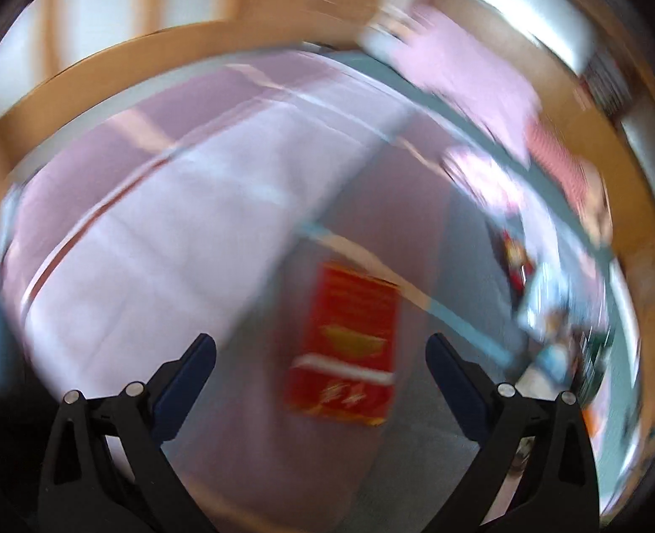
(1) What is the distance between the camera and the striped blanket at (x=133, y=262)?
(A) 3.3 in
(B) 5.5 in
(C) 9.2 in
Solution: B
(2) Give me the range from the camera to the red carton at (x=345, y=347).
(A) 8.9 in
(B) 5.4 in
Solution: B
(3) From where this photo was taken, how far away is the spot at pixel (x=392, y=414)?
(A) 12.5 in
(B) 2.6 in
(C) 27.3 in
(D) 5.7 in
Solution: D
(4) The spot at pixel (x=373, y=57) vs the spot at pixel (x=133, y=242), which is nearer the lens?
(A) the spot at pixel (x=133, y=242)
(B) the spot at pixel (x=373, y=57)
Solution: A
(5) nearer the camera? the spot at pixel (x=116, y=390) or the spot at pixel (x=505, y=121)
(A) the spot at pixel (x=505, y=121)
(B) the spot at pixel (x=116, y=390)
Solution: B
